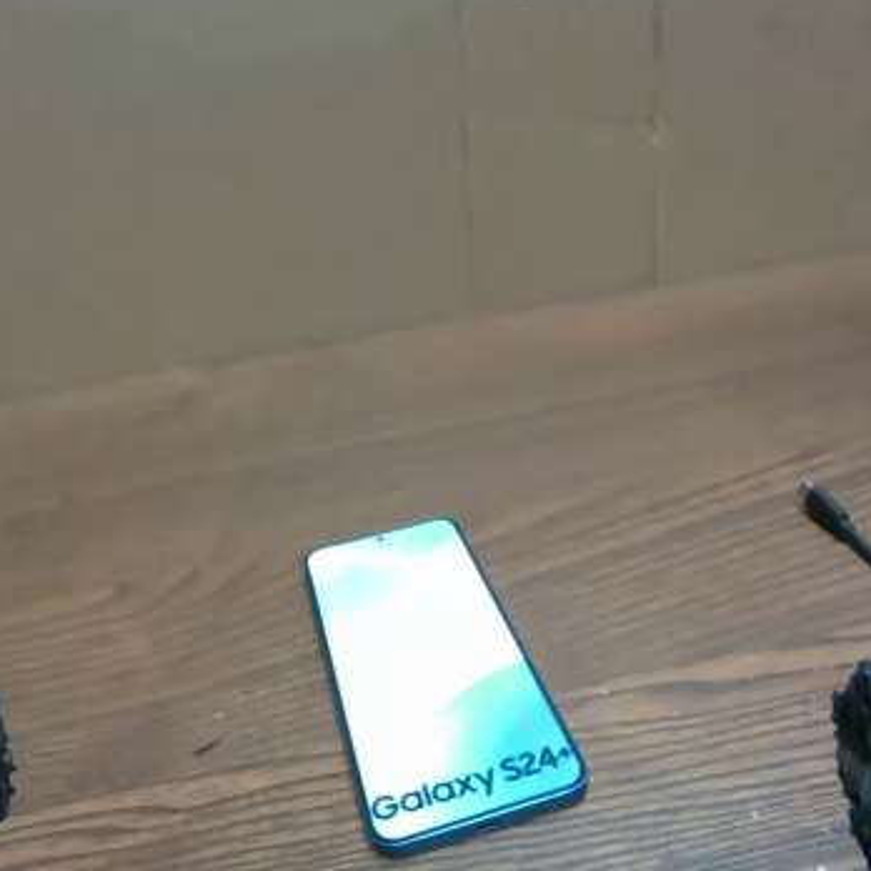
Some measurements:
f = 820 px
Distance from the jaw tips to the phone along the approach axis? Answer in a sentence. Along the tool axis, the phone sits beyond the tool tip by 13.2 centimetres.
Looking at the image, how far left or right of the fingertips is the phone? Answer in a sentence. The lateral offset of the phone from the gripper fingertips is 2.3 centimetres to the right.
